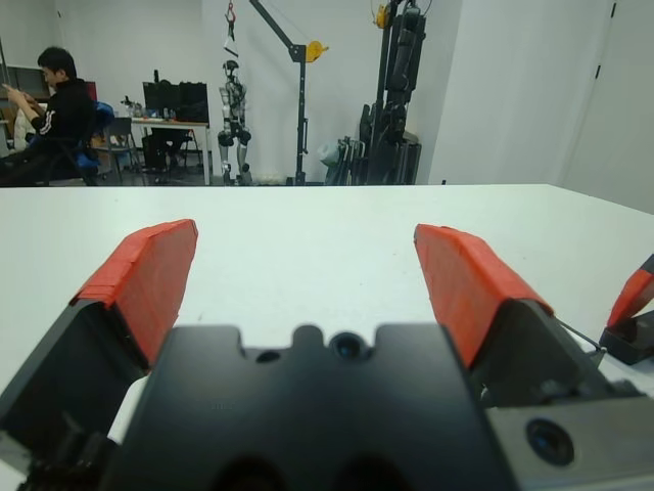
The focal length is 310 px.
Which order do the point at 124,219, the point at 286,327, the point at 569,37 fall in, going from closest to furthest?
the point at 286,327, the point at 124,219, the point at 569,37

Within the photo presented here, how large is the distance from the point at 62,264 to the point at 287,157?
2.139 meters

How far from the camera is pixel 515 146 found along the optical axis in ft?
6.637

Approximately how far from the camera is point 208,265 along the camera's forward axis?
309 mm

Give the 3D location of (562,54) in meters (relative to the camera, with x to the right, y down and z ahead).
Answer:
(1.542, -1.224, 1.804)

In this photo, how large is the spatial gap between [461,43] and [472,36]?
0.072 m

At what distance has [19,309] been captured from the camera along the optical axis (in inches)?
9.13

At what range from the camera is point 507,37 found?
177.4 cm

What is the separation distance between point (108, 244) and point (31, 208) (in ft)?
0.620

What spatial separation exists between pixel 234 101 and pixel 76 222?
68.35 inches

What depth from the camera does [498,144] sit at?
202.1cm

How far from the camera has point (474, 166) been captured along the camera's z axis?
6.812 feet

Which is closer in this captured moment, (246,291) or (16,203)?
(246,291)

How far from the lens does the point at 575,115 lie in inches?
76.20

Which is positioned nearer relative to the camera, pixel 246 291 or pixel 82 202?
pixel 246 291

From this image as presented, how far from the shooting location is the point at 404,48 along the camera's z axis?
1223 millimetres

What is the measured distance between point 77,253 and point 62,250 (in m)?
0.018

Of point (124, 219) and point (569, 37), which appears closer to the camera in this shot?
point (124, 219)

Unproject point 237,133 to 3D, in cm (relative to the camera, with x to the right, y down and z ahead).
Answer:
(-43.1, -76.3, 189.6)

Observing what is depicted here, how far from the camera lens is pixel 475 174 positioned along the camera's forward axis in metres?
2.096

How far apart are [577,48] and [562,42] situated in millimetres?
111

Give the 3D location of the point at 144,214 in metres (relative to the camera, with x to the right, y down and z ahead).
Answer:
(-0.220, -0.058, 0.415)

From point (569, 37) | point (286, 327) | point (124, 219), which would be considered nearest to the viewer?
point (286, 327)
